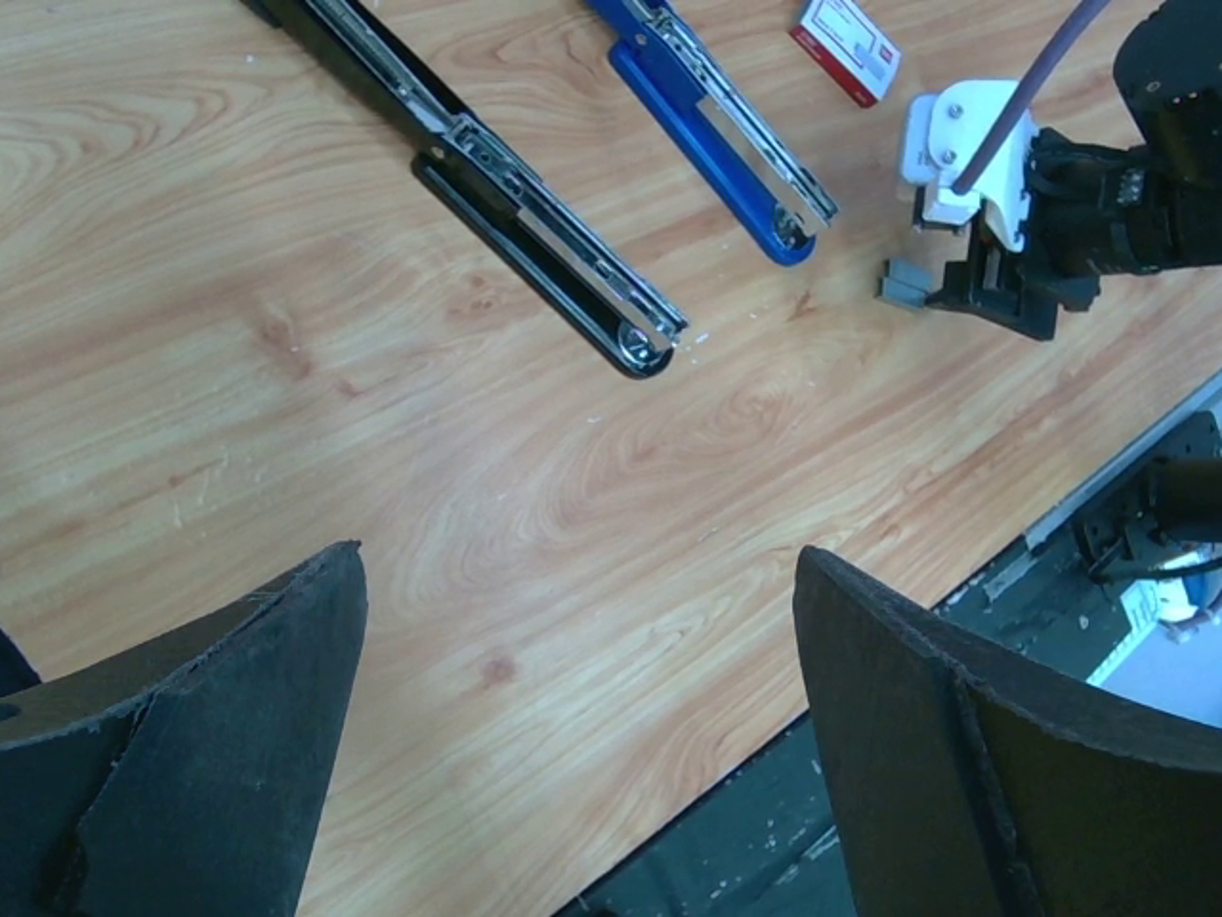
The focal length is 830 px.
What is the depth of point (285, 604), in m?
0.109
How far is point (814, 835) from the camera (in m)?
0.451
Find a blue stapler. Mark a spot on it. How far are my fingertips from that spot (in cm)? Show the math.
Where the fingertips would meet: pixel (578, 563), depth ~ 14.9 cm
Blue stapler: pixel (764, 182), depth ~ 43.6 cm
Forward = object depth - fingertip depth = 43.6 - 14.9 = 28.7 cm
Right of the fingertips ~ 9.6 cm
Down from the fingertips ~ -16.8 cm
Straight-line distance = sqrt(forward**2 + right**2 + down**2) = sqrt(28.7**2 + 9.6**2 + (-16.8)**2) = 34.6 cm
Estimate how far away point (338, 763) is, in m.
0.340
